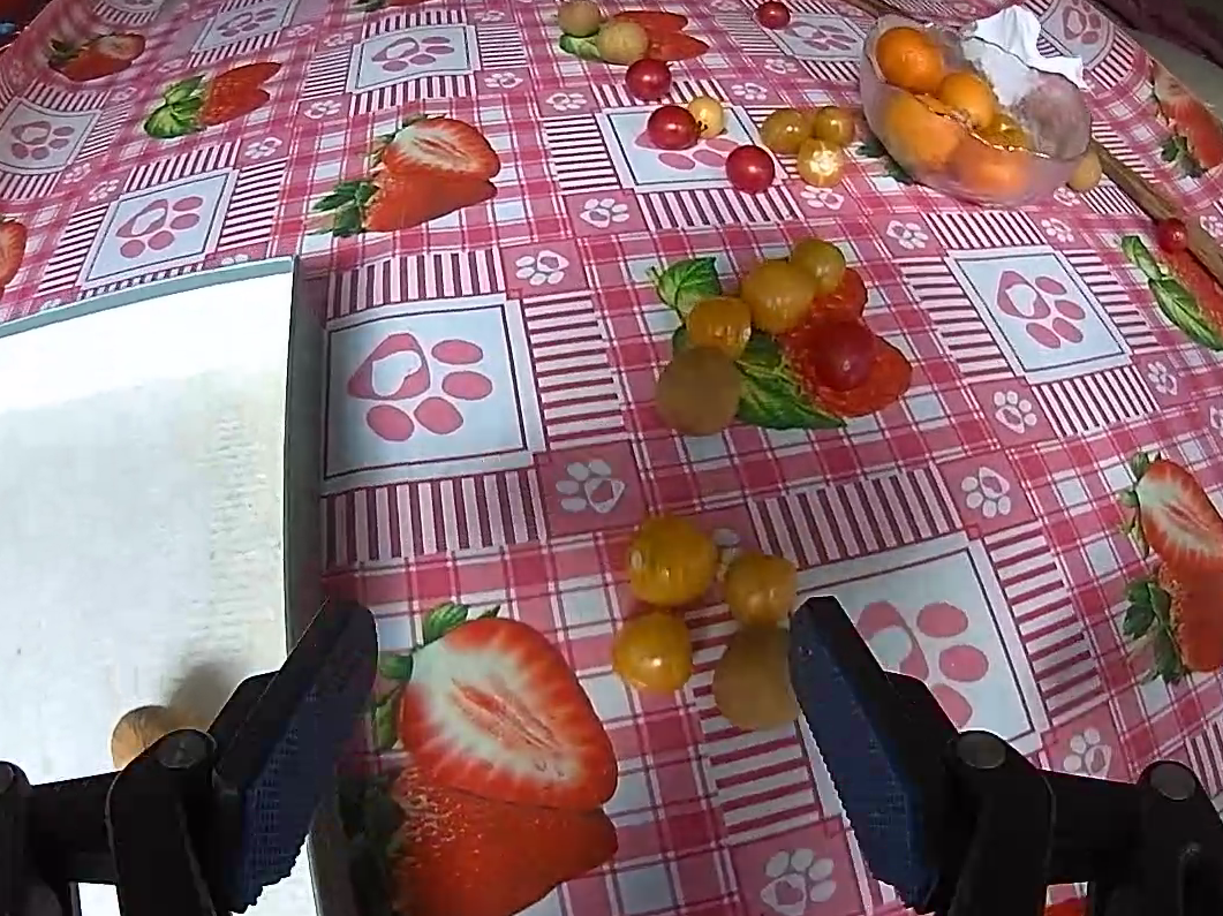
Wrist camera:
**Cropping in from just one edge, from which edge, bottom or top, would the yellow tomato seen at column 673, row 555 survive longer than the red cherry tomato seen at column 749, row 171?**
Top

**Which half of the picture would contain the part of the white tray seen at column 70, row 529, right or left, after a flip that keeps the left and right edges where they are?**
Left

